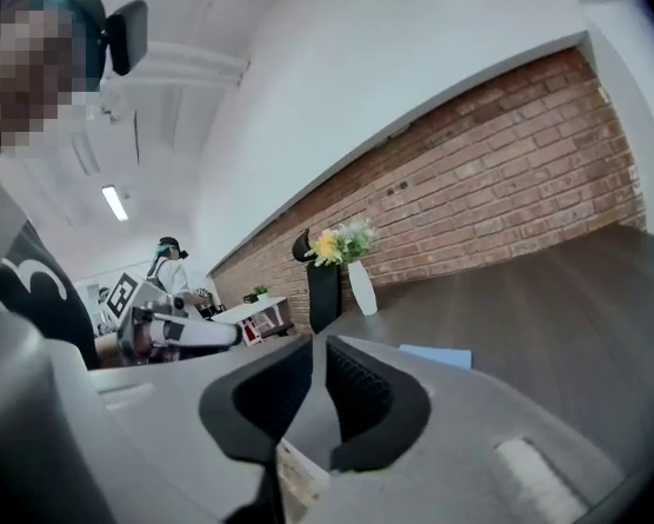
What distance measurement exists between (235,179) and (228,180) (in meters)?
0.181

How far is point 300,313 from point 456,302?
128.9cm

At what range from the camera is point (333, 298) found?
2.834 ft

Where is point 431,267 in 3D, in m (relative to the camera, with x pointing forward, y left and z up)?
(0.749, -0.472, -0.031)

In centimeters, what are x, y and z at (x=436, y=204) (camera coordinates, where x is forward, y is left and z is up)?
(65.9, -46.2, 23.5)

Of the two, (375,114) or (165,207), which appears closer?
(375,114)

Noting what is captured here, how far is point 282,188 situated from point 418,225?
0.815 m

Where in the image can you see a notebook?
(436,356)

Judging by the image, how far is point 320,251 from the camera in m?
0.583

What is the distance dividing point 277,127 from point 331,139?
46.3 centimetres

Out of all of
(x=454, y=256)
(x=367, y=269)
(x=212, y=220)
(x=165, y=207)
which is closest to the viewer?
(x=454, y=256)

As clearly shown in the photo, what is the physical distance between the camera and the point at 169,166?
1874 millimetres

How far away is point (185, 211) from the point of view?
3240 millimetres

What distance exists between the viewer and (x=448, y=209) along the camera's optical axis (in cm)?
63.4

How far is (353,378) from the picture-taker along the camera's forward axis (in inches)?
3.24

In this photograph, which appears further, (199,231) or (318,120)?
(199,231)

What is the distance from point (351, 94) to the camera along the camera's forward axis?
0.591 meters

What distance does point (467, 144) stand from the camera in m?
0.502
